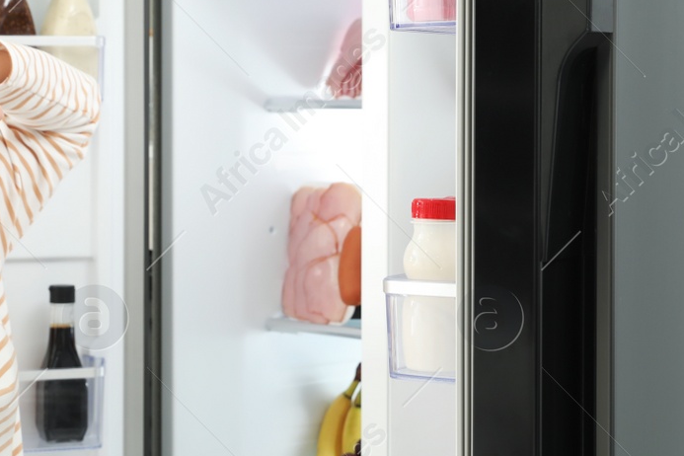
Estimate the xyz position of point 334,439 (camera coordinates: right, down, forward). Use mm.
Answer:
(-11, 282, 1863)

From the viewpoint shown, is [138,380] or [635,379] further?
[138,380]

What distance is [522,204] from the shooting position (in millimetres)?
787

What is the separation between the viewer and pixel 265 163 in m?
1.80

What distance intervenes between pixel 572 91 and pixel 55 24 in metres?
0.94

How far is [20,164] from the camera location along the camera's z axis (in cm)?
151

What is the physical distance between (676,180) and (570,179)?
5.6 inches

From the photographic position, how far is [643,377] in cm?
87

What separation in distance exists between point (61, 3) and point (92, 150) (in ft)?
0.58

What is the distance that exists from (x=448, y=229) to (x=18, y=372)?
60 cm

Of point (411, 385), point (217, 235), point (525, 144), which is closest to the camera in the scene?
point (525, 144)

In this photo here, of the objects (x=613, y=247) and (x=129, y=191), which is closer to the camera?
(x=613, y=247)

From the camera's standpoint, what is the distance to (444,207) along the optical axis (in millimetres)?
1328

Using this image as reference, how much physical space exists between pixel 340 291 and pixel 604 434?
1003 millimetres

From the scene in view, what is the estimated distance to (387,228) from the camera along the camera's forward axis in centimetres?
148

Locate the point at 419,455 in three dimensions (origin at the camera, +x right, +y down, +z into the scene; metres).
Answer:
(0.08, 0.25, 1.51)

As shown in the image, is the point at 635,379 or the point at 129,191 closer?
the point at 635,379

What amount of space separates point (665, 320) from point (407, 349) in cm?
45

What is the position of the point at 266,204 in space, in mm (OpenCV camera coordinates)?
(-100, -31, 1816)

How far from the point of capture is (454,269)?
1.31m

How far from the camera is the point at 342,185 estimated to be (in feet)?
5.97

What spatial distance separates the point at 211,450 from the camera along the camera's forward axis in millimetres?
1751

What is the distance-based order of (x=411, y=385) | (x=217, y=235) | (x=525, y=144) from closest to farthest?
(x=525, y=144) → (x=411, y=385) → (x=217, y=235)
